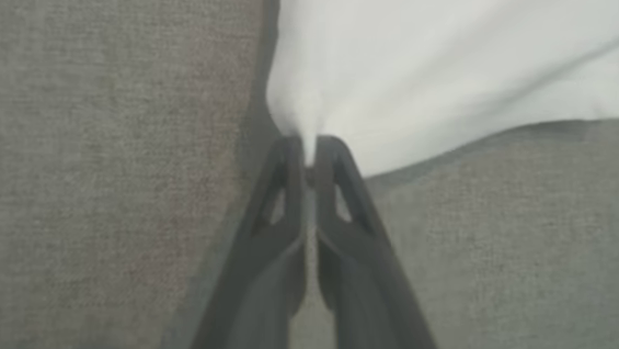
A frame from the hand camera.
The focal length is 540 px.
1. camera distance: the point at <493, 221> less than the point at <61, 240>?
No
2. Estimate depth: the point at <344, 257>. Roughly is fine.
78 millimetres
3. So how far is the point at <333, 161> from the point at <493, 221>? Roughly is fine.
78 millimetres
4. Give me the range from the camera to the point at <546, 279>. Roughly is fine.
160 millimetres
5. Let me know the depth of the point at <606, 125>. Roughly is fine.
171 millimetres
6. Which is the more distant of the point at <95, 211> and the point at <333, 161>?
The point at <95, 211>
